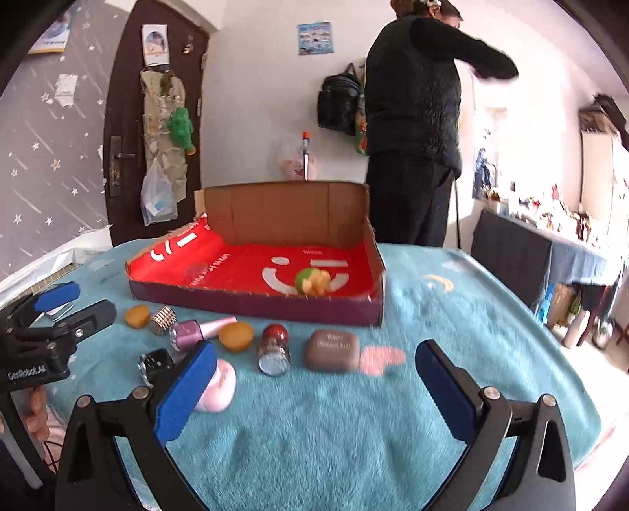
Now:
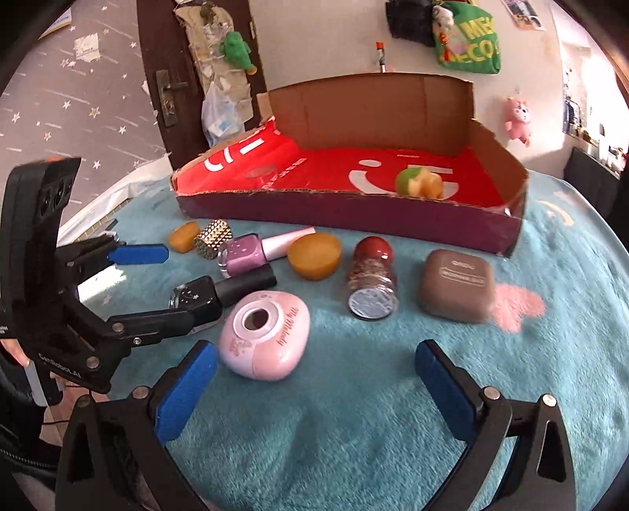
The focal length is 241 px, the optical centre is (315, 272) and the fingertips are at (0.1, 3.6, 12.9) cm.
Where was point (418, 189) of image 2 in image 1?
[310, 287]
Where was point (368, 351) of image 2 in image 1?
[274, 393]
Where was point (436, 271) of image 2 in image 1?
[315, 344]
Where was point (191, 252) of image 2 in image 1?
[144, 328]
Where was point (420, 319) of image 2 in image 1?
[307, 373]
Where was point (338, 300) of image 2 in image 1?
[252, 364]
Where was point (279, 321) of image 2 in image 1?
[217, 375]
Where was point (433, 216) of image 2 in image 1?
[316, 308]
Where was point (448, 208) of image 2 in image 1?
[326, 302]
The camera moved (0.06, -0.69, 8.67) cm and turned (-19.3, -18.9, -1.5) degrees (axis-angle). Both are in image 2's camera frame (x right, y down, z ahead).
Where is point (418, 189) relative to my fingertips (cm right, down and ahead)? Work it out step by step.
Match in image 1: (310, 287)
Lens distortion: too large to triangulate
Depth by eye ~ 19.5 cm
Right of the camera ~ 9.3 cm
Down from the camera ~ -7.6 cm
From the fingertips = (right, down, depth) - fingertips = (9.3, -7.6, 19.5) - (0.1, 3.6, 12.9) = (9.2, -11.2, 6.6) cm
Would closing now pinch that exact spot? no
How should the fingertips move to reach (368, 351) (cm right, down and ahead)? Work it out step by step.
Match in image 1: (274, 393)
Lens distortion: too large to triangulate
Depth by eye ~ 12.0 cm
Right of the camera ~ 2.8 cm
Down from the camera ~ 4.1 cm
From the fingertips = (right, down, depth) - fingertips = (2.8, 4.1, 12.0) - (0.1, 3.6, 12.9) = (2.7, 0.5, -0.9) cm
Would closing now pinch that exact spot? maybe
